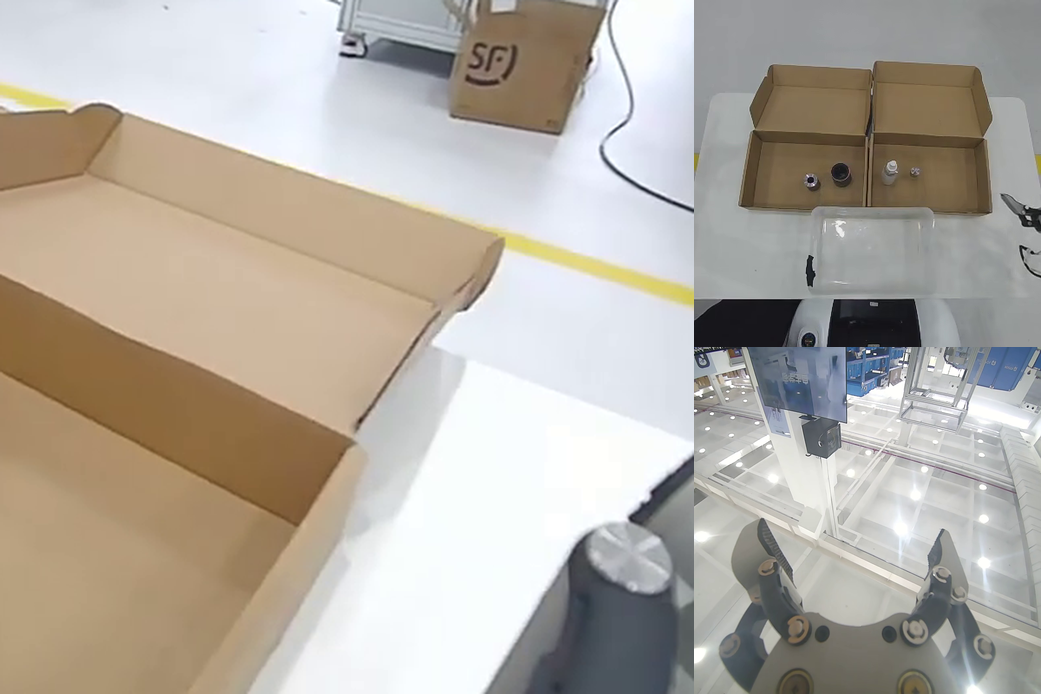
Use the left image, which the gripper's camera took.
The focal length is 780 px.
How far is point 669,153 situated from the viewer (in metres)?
2.580

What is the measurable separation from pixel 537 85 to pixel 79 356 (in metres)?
2.323

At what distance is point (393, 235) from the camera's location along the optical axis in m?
0.545

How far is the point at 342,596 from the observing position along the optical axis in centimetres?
35.9

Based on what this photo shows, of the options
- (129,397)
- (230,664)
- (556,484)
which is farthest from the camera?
(556,484)

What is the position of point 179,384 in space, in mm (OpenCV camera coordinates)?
(-85, 18, 375)

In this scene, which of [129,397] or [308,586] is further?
[129,397]

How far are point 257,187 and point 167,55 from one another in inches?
92.60

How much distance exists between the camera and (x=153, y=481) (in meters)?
0.389

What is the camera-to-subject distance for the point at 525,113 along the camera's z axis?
8.211 feet

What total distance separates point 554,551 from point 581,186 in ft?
6.679

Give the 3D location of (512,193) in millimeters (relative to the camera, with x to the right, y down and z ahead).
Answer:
(440, -425, 2174)

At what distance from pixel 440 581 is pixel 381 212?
0.269 meters

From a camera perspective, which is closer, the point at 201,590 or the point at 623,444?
the point at 201,590

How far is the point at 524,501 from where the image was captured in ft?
1.402

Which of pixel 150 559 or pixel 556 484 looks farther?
pixel 556 484

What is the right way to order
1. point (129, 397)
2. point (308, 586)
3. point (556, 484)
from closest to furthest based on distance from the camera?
point (308, 586)
point (129, 397)
point (556, 484)

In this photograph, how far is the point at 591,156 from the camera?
2.465 metres

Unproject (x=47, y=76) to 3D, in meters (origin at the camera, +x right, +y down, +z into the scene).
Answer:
(-0.962, -0.869, 2.317)

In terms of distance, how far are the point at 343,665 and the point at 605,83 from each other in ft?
10.487

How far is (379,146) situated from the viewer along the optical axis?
227.9cm

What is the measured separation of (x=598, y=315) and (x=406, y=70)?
5.097ft

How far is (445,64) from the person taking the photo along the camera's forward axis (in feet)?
9.971
